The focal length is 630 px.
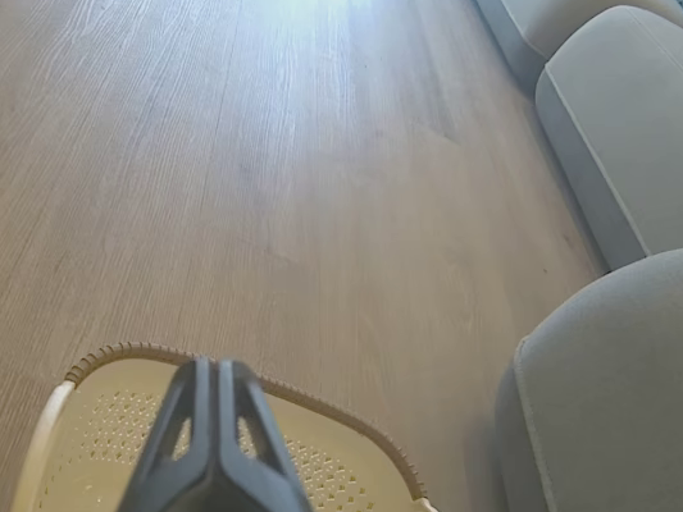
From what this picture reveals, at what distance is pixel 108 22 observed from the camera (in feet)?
3.44

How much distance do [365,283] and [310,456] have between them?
418mm

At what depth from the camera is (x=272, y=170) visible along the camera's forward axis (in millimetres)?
1000

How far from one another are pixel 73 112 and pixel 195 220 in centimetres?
23.6

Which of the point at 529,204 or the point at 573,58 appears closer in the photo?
the point at 529,204

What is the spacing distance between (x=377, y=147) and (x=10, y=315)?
0.81 meters

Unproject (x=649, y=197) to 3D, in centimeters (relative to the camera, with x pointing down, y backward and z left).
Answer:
(-10.6, -130.0, -56.8)

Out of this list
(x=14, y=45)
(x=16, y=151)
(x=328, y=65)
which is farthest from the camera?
(x=328, y=65)

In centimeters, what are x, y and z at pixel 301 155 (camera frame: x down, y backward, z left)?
(-16.8, -107.9, 7.0)

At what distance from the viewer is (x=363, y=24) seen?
1655 millimetres

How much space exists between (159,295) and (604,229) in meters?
1.00

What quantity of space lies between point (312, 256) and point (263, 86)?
0.42 m

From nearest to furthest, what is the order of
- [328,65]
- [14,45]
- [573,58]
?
[14,45] → [328,65] → [573,58]

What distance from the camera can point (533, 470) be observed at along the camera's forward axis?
0.68 meters

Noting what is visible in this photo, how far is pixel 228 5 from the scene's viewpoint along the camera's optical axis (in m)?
1.33

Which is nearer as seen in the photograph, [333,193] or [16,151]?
[16,151]

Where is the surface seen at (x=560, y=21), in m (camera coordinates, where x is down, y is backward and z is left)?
(-0.617, -1.822, -0.566)

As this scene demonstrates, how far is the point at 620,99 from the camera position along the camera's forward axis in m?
1.49

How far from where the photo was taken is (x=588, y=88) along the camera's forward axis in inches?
62.66

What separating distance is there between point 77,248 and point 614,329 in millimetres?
568

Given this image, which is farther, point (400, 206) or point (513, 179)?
point (513, 179)

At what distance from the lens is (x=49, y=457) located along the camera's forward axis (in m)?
0.38

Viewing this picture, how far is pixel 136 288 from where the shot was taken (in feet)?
2.25
